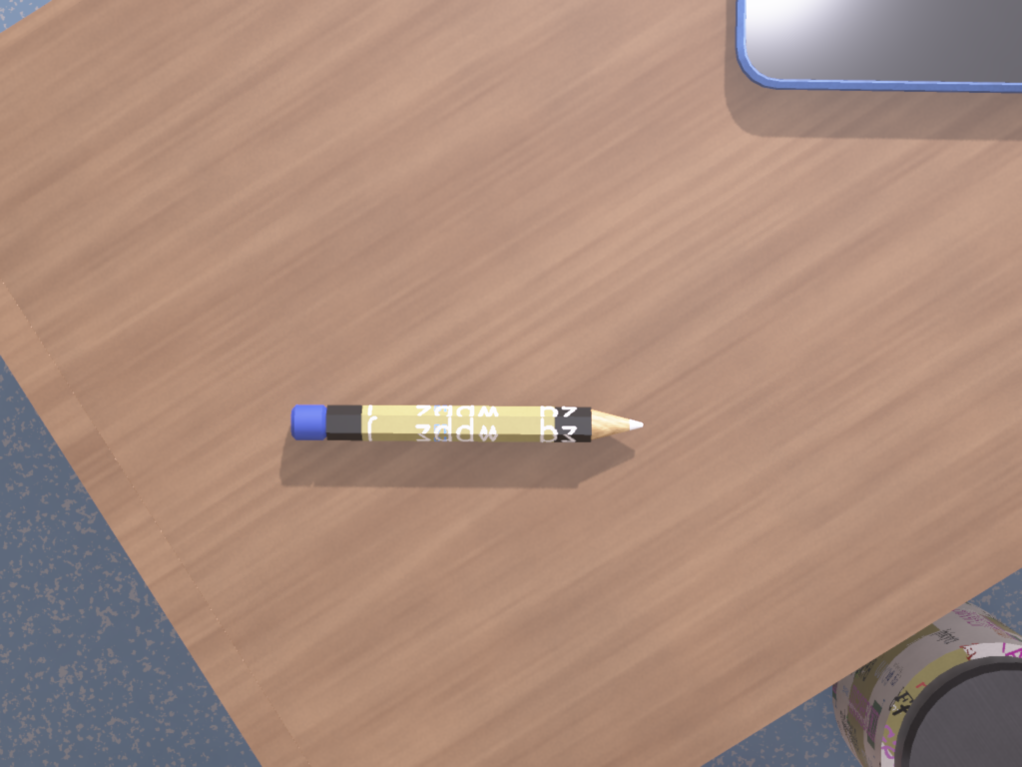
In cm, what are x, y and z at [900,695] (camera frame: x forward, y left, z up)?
(64.8, -11.5, -9.2)

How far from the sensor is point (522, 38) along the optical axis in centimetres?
54.8

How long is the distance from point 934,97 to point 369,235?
14.5cm

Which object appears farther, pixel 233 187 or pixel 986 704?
pixel 986 704

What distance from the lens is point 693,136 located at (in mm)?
549

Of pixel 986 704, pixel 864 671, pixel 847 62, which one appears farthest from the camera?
pixel 864 671

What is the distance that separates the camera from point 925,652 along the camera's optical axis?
2.170ft

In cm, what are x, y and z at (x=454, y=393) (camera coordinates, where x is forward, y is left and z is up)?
(55.2, 1.4, -0.3)

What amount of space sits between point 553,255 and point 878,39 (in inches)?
3.78

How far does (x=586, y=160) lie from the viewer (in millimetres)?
550

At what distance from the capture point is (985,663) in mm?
631

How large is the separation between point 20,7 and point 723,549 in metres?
0.336

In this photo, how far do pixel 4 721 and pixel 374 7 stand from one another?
0.326m

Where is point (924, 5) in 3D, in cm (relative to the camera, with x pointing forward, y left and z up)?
(54.0, -10.2, 9.3)

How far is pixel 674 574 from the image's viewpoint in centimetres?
55.4

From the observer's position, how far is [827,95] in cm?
54.9

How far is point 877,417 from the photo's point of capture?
553 mm

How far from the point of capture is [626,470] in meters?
0.553

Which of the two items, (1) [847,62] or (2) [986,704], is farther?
(2) [986,704]

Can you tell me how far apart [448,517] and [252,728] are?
0.073m

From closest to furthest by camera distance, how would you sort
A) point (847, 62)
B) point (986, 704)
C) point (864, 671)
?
point (847, 62), point (986, 704), point (864, 671)

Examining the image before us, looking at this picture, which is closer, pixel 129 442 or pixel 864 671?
pixel 129 442

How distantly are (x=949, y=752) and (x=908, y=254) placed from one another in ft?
0.527
